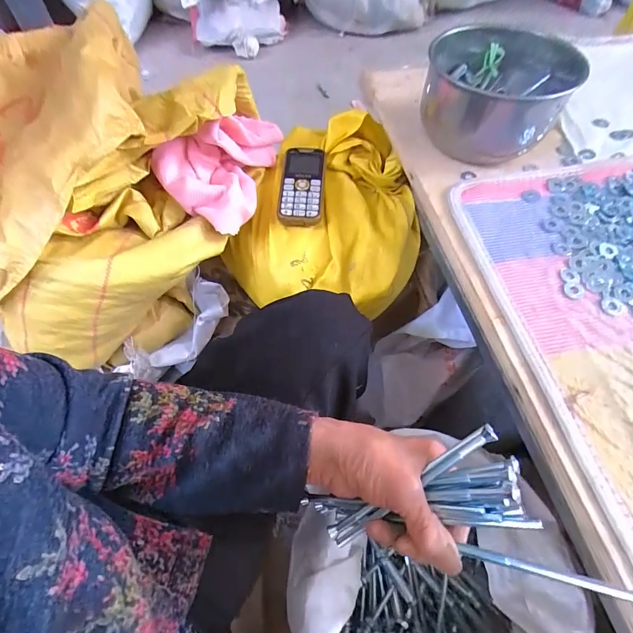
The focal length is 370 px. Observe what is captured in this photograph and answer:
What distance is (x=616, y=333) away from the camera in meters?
0.346

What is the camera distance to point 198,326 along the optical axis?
0.545 m

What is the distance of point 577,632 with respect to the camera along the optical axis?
1.091ft

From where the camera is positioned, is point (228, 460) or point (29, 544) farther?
point (228, 460)

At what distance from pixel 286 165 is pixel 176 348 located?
0.317 metres

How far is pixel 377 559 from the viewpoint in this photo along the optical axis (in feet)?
1.405

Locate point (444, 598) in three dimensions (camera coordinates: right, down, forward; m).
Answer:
(0.144, 0.319, 0.422)

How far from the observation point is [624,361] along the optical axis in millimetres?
332

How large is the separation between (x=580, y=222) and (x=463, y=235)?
0.443 ft

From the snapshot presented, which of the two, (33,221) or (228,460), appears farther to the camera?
(33,221)

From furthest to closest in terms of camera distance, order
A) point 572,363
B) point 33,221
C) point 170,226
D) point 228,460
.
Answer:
point 170,226
point 33,221
point 572,363
point 228,460

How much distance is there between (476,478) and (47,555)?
0.835ft

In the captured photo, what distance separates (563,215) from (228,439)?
1.402ft

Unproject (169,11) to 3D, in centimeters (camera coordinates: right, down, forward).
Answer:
(-47.7, -98.4, 120.7)

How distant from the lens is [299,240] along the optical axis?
47.8 cm

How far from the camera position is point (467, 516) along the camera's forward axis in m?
0.257

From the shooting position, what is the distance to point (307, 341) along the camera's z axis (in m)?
0.357

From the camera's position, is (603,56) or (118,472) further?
(603,56)

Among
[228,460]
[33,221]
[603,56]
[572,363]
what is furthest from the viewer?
[603,56]

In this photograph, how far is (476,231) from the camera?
1.317 ft

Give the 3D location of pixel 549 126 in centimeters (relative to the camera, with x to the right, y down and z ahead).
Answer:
(27.1, -22.2, 45.2)

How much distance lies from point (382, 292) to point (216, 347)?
23.4cm

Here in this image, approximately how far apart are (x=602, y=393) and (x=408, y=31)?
8.284 ft
